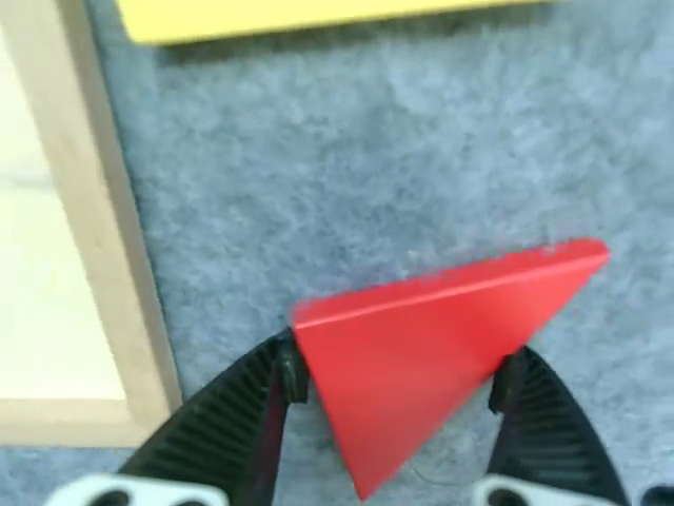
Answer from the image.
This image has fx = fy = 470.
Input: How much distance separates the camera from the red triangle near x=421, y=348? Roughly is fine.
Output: about 104 millimeters
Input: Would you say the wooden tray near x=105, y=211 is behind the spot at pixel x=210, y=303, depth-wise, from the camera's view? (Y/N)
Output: N
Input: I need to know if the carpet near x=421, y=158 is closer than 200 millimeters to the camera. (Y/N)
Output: Y
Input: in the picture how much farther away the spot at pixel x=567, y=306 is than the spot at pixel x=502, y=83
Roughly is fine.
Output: about 28 millimeters
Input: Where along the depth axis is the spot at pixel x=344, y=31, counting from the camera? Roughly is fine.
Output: about 80 millimeters
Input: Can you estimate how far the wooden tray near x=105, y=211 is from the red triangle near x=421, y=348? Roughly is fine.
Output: about 69 millimeters
